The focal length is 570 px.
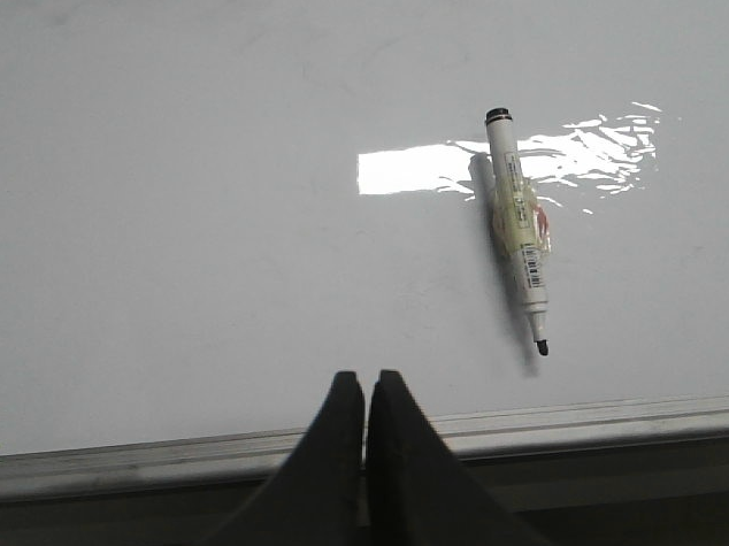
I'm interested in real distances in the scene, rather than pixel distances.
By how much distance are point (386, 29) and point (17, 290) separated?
0.26 meters

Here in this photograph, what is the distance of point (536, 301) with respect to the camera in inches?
11.44

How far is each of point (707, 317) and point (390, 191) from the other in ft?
0.61

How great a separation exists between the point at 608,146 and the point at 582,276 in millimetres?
86

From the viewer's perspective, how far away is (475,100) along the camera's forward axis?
1.144 feet

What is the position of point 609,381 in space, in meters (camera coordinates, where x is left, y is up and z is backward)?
(-0.128, -0.056, -0.301)

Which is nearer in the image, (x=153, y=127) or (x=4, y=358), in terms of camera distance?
(x=4, y=358)

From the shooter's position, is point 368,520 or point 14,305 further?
point 14,305

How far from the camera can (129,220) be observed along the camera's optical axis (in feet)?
1.04

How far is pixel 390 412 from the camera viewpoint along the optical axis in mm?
95

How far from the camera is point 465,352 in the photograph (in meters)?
0.30

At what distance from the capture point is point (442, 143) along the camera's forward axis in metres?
0.34

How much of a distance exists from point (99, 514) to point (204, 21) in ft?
0.94

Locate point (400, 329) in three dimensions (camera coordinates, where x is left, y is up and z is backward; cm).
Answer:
(-1.9, -3.0, -30.4)

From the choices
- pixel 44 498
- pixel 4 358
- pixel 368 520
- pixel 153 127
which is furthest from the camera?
pixel 153 127

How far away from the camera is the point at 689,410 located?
296mm

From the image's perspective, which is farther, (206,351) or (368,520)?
(206,351)

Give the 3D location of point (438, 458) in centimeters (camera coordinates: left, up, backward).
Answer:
(-1.1, -2.6, -8.3)

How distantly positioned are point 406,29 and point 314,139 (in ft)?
0.33

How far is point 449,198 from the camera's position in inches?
12.94

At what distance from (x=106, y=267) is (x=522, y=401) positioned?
0.23 meters

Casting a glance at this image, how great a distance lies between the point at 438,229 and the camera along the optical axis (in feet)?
1.06

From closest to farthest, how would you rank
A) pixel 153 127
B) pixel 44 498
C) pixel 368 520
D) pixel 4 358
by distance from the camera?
pixel 368 520, pixel 44 498, pixel 4 358, pixel 153 127
